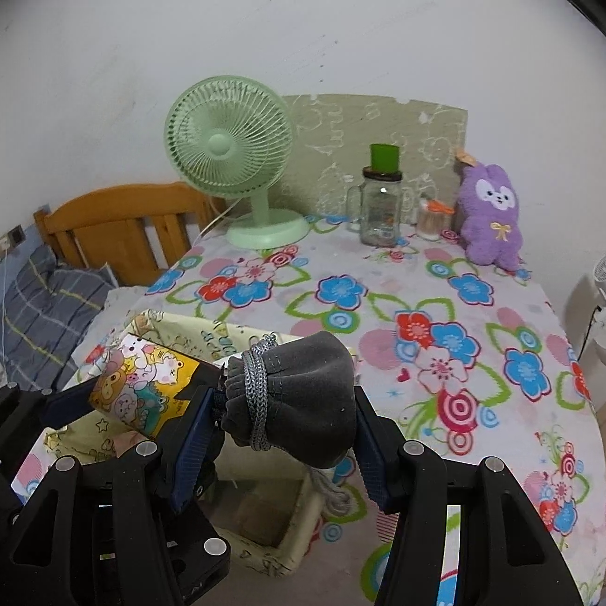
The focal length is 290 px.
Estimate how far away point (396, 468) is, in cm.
6.9
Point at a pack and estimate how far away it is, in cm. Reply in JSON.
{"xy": [141, 382], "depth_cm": 13.5}
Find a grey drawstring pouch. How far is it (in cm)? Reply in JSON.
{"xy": [300, 396], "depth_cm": 10.0}
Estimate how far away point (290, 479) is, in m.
0.168
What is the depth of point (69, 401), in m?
0.121
